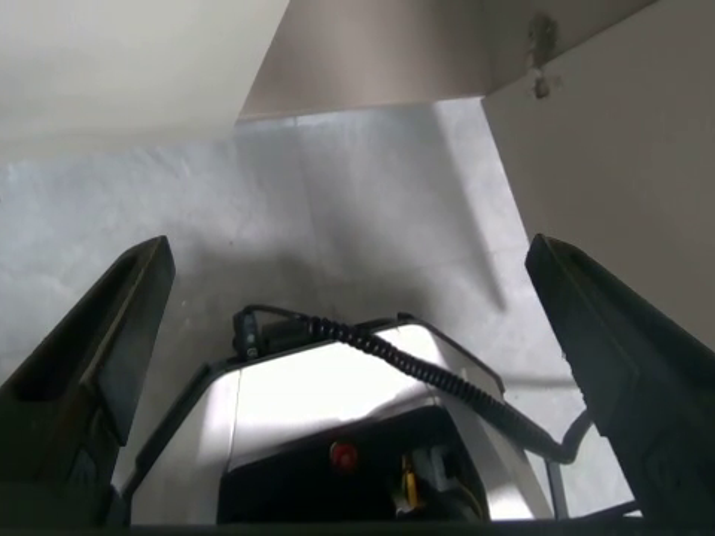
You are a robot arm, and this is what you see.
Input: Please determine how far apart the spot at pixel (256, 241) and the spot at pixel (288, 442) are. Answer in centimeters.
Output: 32.0
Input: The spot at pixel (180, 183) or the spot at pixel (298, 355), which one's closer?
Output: spot at pixel (298, 355)
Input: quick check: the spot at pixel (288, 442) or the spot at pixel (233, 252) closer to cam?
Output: spot at pixel (288, 442)
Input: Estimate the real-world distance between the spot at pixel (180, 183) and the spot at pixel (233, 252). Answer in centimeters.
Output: 12.0
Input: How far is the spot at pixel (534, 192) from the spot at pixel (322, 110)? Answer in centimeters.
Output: 32.4
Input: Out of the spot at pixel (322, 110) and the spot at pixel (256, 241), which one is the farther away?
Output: spot at pixel (256, 241)
